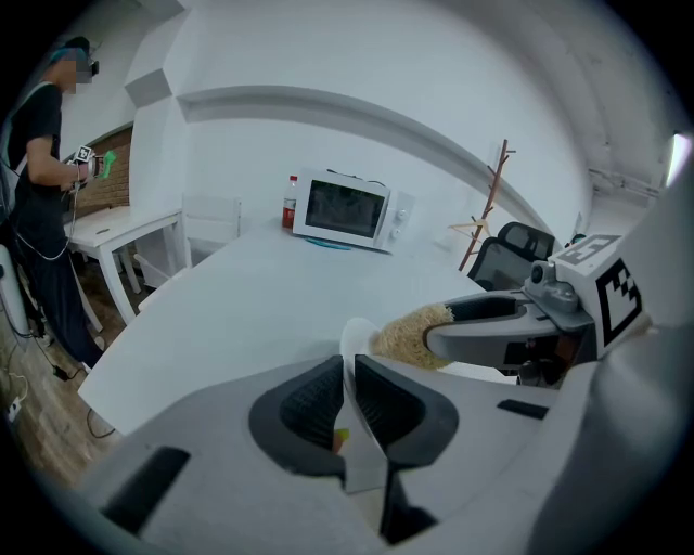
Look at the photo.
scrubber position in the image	(410, 337)
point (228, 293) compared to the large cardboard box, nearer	Not found.
